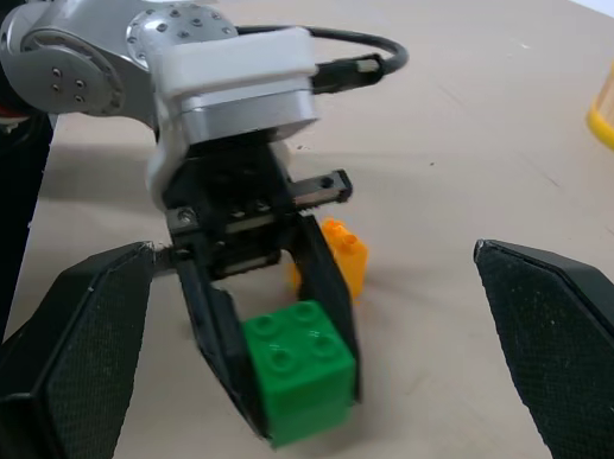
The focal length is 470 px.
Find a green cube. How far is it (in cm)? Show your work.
Pixel: (304, 363)
Edges: (290, 307), (320, 431)
Apparent size = √((320 − 290)² + (431 − 307)²) = 128 px
Real size ≈ 4.6 cm
Depth = focal length × real size ÷ apparent size = 470 × 4.6 ÷ 128 = 16.9 cm
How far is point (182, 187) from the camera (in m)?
0.185
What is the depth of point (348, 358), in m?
0.156
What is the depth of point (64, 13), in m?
0.225
